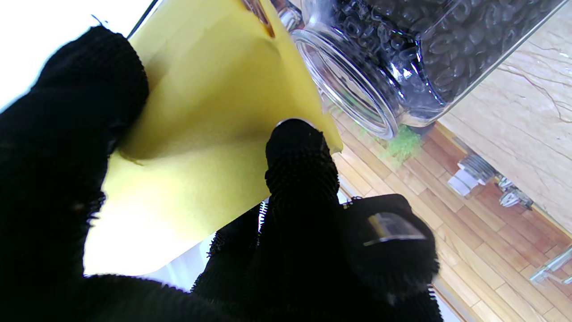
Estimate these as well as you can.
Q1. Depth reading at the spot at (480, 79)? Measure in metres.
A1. 0.124 m

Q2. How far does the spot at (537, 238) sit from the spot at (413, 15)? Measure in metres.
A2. 0.586 m

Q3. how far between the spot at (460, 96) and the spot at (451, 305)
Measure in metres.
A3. 0.532 m

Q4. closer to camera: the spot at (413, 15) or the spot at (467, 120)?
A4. the spot at (413, 15)

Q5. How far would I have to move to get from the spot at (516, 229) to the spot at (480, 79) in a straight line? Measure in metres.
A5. 0.522 m

